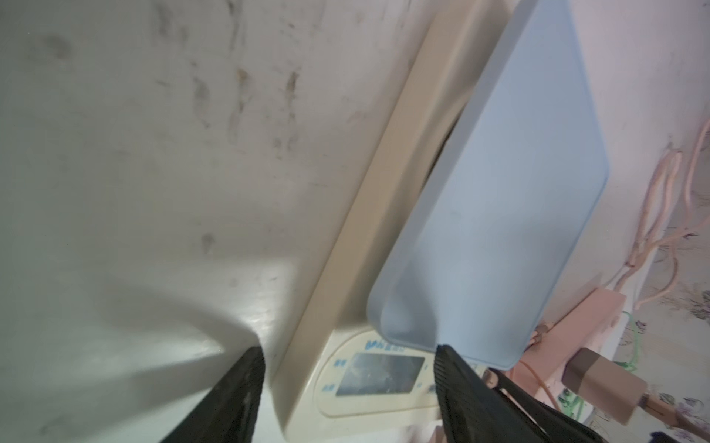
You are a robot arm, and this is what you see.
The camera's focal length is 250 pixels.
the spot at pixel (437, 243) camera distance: 3.3 in
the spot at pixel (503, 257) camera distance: 4.2 in
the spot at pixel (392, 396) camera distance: 4.5 in
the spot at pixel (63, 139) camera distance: 2.2 in
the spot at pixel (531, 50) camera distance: 3.1 in
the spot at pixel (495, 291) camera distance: 4.4 in
